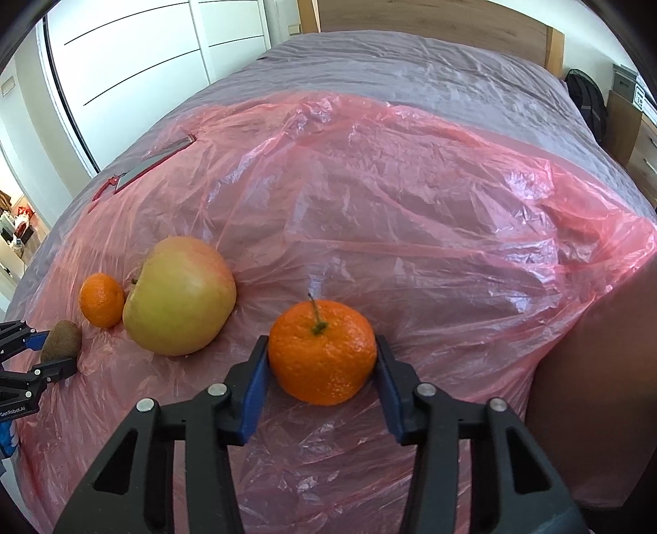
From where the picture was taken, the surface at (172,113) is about 49 centimeters away.
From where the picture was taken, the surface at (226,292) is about 13 centimeters away.
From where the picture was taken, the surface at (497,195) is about 14 centimeters away.
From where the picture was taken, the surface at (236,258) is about 15 centimeters away.
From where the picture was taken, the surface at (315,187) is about 17 centimeters away.
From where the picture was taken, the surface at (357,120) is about 22 centimeters away.
